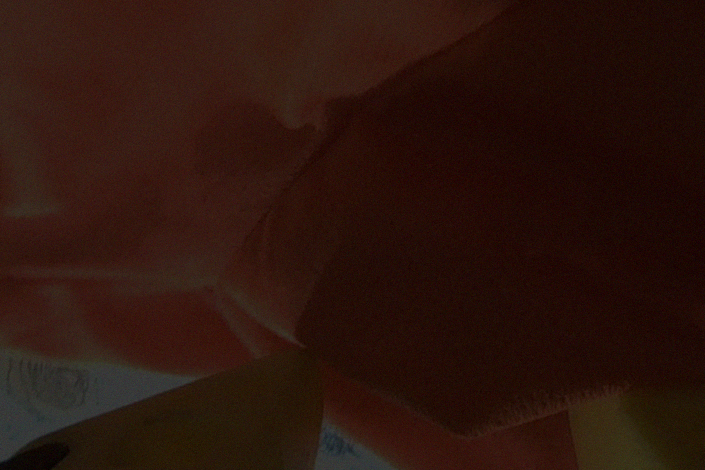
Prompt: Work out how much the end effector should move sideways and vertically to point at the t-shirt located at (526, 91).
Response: To center the t-shirt located at (526, 91) on the tool axis, the gripper moves 12 millimeters right and 42 millimeters up.

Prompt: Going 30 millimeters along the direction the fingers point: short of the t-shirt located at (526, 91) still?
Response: nope

